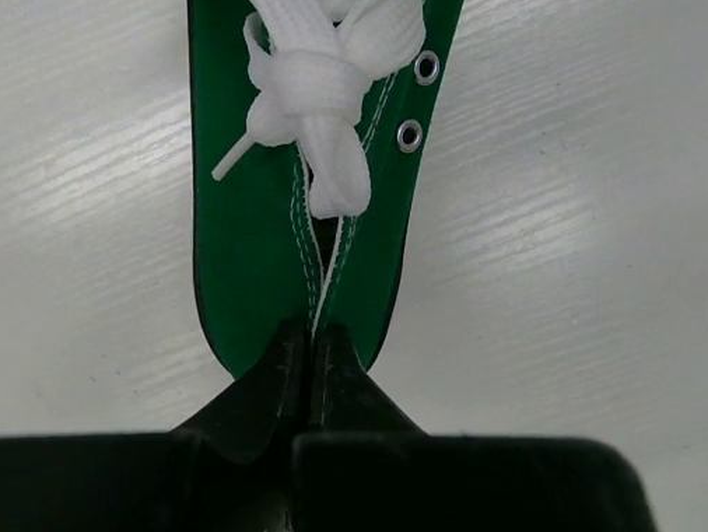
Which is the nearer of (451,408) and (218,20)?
(218,20)

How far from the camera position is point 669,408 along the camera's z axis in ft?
0.70

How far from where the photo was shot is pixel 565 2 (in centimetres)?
17.4

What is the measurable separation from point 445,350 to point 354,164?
12.0 centimetres

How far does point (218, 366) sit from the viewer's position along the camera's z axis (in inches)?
7.95

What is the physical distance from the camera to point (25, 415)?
20.5 cm

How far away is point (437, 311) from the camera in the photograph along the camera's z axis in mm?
199

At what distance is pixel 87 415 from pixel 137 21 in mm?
143

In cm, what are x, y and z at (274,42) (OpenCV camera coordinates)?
(-1.3, -3.8, 9.2)

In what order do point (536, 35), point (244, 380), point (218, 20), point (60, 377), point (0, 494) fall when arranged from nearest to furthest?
1. point (0, 494)
2. point (244, 380)
3. point (218, 20)
4. point (536, 35)
5. point (60, 377)

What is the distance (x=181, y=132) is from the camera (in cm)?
17.9

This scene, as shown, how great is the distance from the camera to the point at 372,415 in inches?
3.29

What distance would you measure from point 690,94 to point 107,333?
0.713 feet

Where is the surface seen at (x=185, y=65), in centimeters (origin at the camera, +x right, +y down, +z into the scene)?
(-5.4, -6.4, 17.4)

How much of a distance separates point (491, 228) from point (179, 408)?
0.438ft

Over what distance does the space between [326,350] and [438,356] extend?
0.314 ft

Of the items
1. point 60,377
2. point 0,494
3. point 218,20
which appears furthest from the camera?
point 60,377

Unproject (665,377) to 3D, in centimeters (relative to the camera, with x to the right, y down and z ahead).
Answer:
(11.8, 4.2, 20.9)

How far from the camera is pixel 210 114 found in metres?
0.14

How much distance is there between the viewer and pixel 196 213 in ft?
0.56

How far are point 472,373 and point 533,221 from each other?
2.36 inches

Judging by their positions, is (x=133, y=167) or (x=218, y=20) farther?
(x=133, y=167)

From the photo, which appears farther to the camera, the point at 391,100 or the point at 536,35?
the point at 536,35
